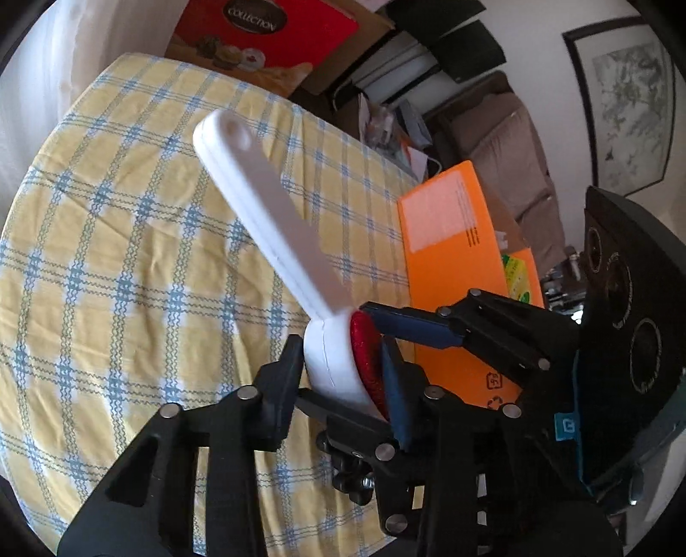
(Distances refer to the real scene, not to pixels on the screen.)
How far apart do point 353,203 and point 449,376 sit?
0.166 meters

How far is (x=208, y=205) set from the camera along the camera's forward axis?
0.135 metres

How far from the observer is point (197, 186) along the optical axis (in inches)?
5.19

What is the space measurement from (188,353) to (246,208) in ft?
0.249

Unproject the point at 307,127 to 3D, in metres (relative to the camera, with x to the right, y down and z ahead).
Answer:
(-0.030, -0.135, 0.210)

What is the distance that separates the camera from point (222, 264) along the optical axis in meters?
0.133

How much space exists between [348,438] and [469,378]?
137mm

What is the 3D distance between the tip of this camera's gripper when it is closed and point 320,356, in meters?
0.024

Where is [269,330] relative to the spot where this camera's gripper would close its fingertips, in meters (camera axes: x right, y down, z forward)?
(-0.039, -0.005, 0.011)

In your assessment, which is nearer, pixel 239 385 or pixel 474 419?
pixel 474 419

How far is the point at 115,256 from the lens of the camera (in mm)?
94

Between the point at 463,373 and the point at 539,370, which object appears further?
the point at 463,373

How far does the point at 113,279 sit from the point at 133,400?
0.057 metres

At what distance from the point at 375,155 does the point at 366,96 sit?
0.698 m

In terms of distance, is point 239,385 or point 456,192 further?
point 456,192

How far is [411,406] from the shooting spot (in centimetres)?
7.5

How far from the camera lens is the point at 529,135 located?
754 mm

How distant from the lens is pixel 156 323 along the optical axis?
0.334 ft

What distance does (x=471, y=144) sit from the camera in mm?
824

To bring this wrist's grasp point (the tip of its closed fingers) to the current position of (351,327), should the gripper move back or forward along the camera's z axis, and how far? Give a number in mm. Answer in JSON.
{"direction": "back", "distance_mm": 19}

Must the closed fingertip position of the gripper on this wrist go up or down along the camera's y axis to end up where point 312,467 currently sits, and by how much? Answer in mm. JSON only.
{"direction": "down", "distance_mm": 79}

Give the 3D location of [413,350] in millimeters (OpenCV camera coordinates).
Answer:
(64, 65, 222)

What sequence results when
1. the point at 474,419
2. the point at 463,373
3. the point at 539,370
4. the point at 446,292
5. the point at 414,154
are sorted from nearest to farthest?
the point at 474,419 < the point at 539,370 < the point at 463,373 < the point at 446,292 < the point at 414,154

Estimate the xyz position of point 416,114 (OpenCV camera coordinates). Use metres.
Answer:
(0.297, -0.635, 0.864)

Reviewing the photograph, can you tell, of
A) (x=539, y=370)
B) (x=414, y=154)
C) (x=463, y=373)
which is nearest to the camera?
(x=539, y=370)

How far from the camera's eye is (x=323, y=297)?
0.361 feet

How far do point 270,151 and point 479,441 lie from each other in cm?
20.5
